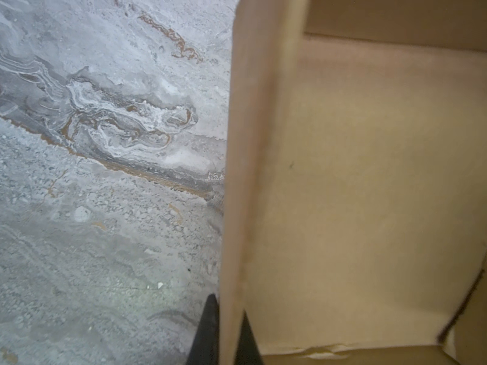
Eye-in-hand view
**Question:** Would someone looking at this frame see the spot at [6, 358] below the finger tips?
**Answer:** Yes.

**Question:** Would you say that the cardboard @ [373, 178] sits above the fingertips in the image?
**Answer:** Yes.

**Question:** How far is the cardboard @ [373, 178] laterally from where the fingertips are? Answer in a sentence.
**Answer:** Compared with the fingertips, the cardboard @ [373, 178] sits off to the side by 9.2 centimeters right.

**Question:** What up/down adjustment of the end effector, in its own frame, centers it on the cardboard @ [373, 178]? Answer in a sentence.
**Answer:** The TCP, moving up or down in the gripper's own frame to center on the cardboard @ [373, 178], needs to go 3.6 centimeters up.

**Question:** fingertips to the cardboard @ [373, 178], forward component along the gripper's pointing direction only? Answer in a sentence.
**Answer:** The forward distance from the fingertips along the gripper's pointing direction to the cardboard @ [373, 178] is 5.1 centimeters.

